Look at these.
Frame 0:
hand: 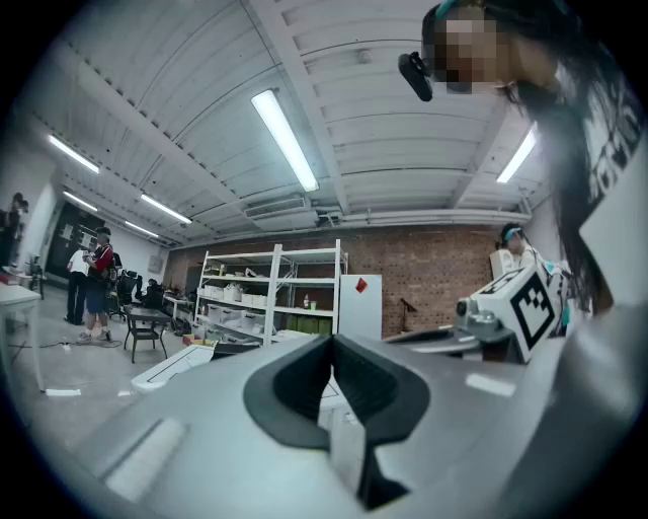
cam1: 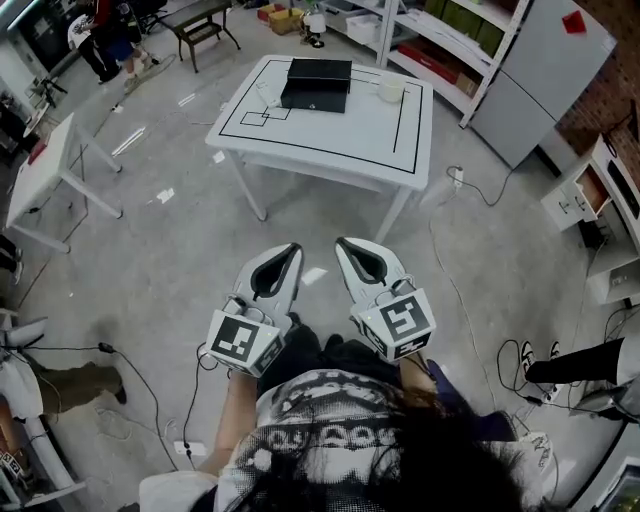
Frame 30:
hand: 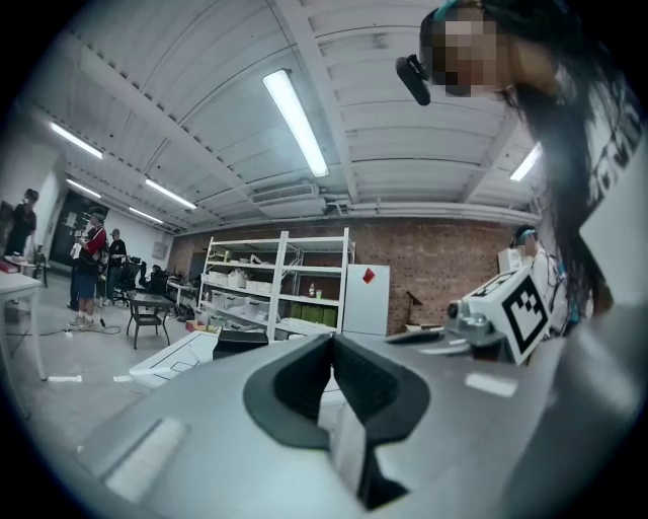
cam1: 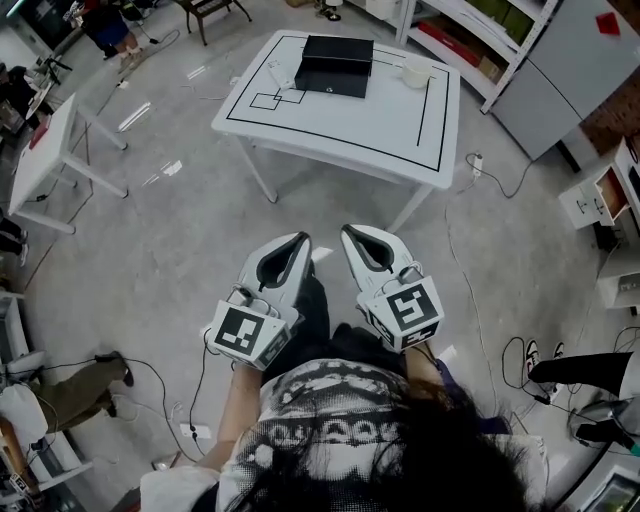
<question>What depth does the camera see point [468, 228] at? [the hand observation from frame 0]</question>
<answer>Roughly 228 cm.</answer>
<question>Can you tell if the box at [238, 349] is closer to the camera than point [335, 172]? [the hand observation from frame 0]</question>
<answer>yes</answer>
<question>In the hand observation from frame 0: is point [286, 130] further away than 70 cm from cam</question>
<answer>yes</answer>
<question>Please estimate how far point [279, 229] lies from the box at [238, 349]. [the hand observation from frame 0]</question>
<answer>The distance is about 274 cm.</answer>
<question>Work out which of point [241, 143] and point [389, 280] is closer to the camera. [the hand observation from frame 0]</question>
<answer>Looks like point [241, 143].</answer>
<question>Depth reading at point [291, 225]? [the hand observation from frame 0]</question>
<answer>Its depth is about 296 cm.</answer>
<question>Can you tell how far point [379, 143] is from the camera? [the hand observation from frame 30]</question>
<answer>About 161 cm from the camera.</answer>
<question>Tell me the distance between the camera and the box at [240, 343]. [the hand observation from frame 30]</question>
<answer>62 cm.</answer>
